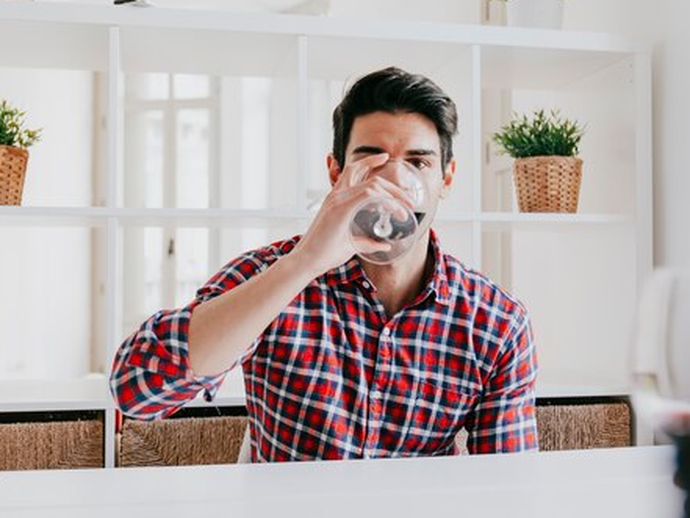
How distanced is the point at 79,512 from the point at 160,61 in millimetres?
1696

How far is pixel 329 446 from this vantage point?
121 centimetres

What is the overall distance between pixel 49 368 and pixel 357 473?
17.7ft

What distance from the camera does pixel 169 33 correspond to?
176 cm

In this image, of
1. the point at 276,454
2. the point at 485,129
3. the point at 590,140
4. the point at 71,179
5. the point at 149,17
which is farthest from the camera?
the point at 71,179

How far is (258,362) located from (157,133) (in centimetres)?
546

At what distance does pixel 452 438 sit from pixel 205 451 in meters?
0.65

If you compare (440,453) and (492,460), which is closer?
(492,460)

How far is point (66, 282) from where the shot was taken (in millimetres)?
5801

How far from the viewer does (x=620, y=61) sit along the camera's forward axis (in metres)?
1.97

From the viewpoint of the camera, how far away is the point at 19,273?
494 centimetres

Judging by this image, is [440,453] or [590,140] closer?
[440,453]

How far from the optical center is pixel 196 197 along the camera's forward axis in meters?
6.31

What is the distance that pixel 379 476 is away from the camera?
1.49 ft

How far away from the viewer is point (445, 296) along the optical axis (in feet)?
4.26

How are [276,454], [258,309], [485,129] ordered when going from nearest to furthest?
[258,309], [276,454], [485,129]

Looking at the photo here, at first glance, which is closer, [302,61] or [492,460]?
[492,460]

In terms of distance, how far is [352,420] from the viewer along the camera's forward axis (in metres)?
1.23

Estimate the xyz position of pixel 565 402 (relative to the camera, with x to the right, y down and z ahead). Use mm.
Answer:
(509, 332, 1925)

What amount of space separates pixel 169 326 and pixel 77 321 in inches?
209

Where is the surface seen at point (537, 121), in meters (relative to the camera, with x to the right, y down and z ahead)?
(0.45, -0.32, 1.94)

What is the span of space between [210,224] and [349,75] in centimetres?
52

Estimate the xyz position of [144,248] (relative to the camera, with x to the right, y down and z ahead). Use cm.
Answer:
(-157, -9, 650)
